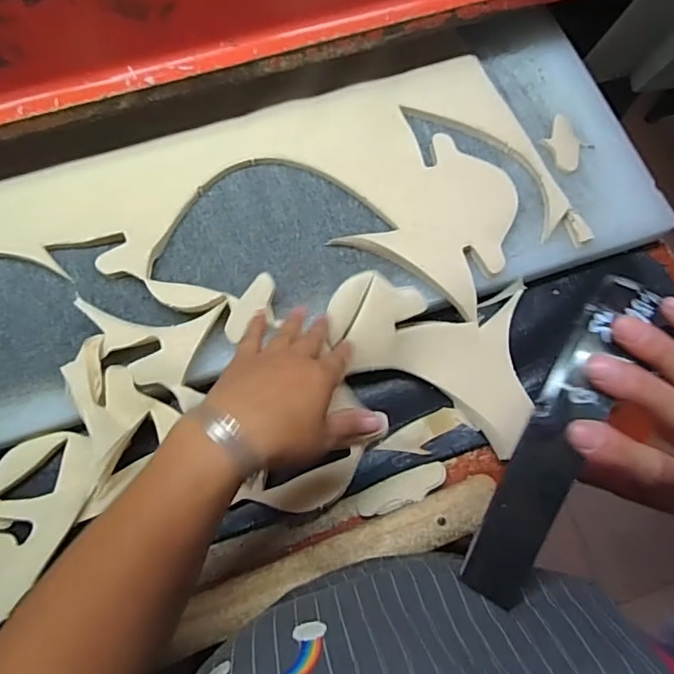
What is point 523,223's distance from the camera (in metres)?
0.541

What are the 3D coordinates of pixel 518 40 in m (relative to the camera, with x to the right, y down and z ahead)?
(0.218, -0.356, 0.609)

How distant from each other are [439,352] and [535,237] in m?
0.162

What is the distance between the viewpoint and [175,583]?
0.299m

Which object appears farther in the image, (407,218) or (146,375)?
(407,218)

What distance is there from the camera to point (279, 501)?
1.500 ft

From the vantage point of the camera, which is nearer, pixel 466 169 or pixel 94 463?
pixel 94 463

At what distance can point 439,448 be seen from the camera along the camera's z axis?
1.581 feet

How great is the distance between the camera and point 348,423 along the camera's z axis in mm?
378

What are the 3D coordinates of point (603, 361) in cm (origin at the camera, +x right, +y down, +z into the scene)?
(12.9, 1.2, 24.9)

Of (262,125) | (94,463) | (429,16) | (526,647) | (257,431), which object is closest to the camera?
(526,647)

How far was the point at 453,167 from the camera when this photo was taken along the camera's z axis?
1.776 feet

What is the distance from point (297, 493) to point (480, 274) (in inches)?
10.93

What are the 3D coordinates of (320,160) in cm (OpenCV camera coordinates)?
(-1.8, -18.9, 55.0)

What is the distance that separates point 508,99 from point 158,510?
1.830 ft

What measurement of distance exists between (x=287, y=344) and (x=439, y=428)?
0.181 m

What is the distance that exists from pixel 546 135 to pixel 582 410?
416mm

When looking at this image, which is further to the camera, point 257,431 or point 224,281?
point 224,281

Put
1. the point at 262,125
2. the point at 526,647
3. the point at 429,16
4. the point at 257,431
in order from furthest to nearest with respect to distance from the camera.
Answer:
the point at 262,125
the point at 429,16
the point at 257,431
the point at 526,647

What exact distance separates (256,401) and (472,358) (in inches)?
10.00

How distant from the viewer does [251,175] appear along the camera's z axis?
0.547m

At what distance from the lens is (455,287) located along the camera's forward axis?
0.510 m

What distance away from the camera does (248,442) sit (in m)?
0.308
